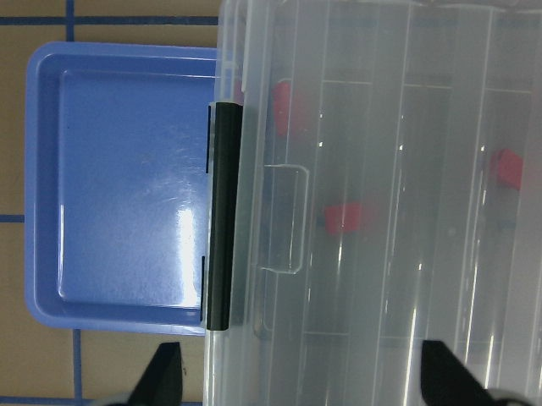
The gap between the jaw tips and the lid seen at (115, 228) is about 38.1 cm.
